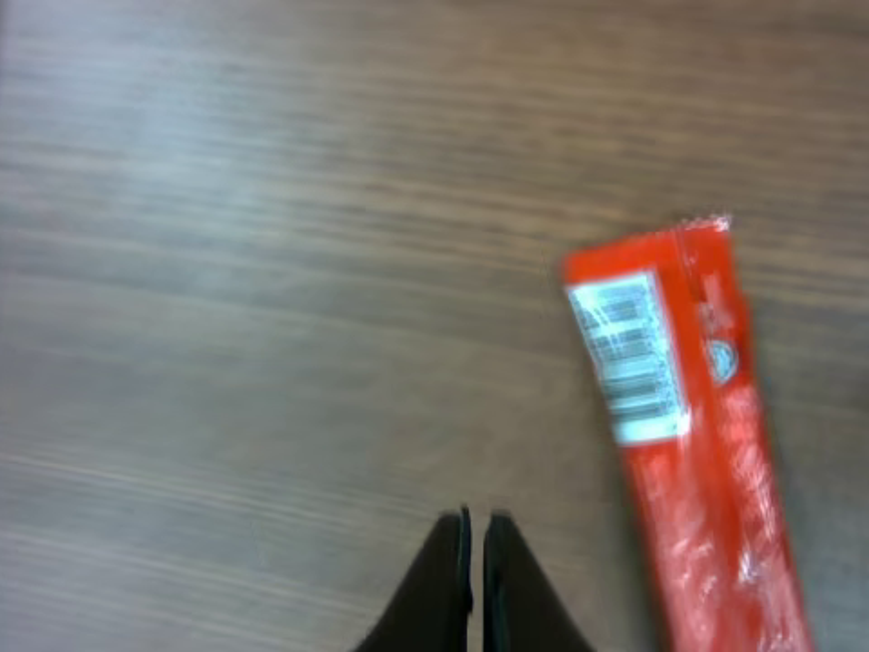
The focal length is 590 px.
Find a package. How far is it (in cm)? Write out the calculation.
Location: (652, 287)
Endpoints: (626, 462), (762, 433)
Apparent size = √((762 − 626)² + (462 − 433)²) = 139 px
Real size ≈ 2.7 cm
Distance from the camera = focal length × real size ÷ apparent size = 590 × 2.7 ÷ 139 = 11.5 cm
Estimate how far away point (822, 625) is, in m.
0.12
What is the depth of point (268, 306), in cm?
13.4
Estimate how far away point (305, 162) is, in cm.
13.0
